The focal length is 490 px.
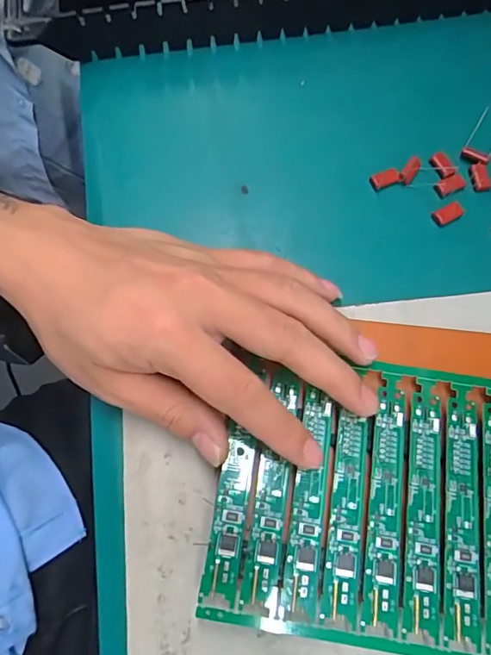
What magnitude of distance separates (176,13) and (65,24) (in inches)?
2.63

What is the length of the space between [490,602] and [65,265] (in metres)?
0.23

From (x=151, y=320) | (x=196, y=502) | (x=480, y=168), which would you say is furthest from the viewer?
(x=480, y=168)

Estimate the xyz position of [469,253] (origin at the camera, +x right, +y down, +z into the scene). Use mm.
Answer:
(126, -41, 274)

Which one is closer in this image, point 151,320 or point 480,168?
point 151,320

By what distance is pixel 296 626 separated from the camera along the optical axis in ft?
0.66

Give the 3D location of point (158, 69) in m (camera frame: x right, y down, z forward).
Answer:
(-0.057, -0.169, 0.320)

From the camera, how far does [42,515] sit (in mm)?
382

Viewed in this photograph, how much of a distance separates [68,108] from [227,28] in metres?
0.30

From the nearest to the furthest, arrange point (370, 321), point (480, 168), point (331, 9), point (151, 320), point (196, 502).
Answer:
1. point (151, 320)
2. point (196, 502)
3. point (370, 321)
4. point (480, 168)
5. point (331, 9)

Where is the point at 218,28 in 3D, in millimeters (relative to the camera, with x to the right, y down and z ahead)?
(-17, -191, 313)

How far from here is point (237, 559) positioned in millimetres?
209

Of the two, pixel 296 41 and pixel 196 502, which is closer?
pixel 196 502

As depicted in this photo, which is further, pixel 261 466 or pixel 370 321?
pixel 370 321

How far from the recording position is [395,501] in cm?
21.8

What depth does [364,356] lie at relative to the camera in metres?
0.23

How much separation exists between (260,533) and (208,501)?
0.03 metres

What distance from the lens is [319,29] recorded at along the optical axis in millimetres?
326

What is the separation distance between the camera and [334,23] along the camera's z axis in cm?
32.6

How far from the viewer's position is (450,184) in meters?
0.28

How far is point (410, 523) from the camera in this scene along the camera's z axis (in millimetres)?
215

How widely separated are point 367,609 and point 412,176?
0.23 m

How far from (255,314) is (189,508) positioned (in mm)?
96
